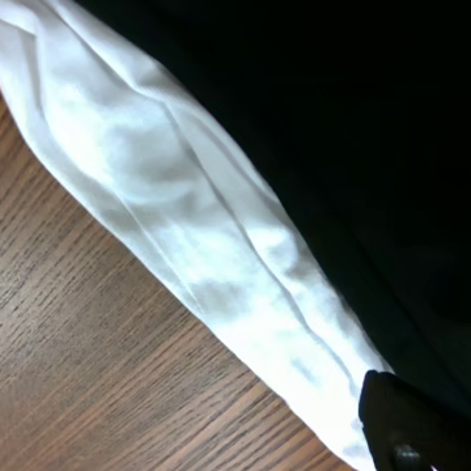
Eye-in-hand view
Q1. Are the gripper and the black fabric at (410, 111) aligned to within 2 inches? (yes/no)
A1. no

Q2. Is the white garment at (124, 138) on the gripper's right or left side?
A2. left

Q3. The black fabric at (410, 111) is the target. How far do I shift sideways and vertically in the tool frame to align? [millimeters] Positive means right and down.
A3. [60, -54]

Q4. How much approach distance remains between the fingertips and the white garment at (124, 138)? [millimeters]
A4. 50

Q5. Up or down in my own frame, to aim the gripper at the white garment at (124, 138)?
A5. up

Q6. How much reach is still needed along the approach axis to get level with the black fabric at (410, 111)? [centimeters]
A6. 4.3

